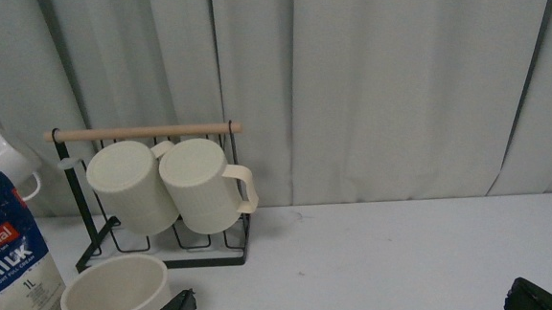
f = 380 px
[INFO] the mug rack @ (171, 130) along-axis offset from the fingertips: 39.9 centimeters
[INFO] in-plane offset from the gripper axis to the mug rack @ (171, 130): left by 18.3 centimeters, then down by 9.2 centimeters
